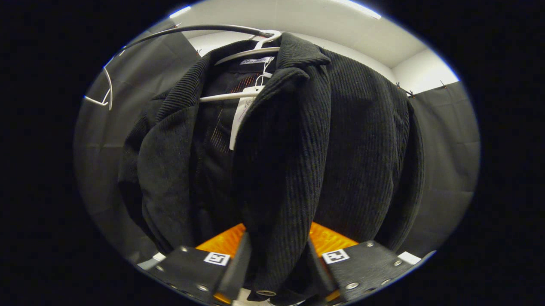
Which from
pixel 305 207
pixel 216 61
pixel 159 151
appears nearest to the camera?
pixel 305 207

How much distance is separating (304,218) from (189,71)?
0.757 ft

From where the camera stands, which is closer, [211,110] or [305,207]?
[305,207]

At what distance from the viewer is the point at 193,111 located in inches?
5.89

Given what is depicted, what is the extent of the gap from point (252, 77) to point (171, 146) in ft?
0.476

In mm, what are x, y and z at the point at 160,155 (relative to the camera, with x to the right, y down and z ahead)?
(-128, 2, 121)

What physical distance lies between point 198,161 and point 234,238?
0.141 meters

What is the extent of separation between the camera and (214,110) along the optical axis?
0.180 metres

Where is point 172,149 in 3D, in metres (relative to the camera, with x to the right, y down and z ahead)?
(-0.116, -0.005, 0.130)

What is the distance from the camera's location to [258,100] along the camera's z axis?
3.29 inches

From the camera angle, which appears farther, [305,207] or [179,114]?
[179,114]

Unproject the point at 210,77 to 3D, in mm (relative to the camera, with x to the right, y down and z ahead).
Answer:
(-103, -144, 180)

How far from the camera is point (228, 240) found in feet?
0.279

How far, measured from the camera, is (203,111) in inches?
7.13

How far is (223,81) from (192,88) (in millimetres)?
58

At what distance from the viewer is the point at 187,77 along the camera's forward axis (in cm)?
13.2

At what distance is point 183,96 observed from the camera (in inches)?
5.25

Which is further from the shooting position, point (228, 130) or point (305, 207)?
point (228, 130)

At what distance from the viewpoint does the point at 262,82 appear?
0.154 m

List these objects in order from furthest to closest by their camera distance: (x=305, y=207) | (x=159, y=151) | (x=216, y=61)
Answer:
1. (x=216, y=61)
2. (x=159, y=151)
3. (x=305, y=207)

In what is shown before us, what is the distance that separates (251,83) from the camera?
0.533 ft

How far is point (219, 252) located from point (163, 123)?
159mm

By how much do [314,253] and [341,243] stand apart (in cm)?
2.4
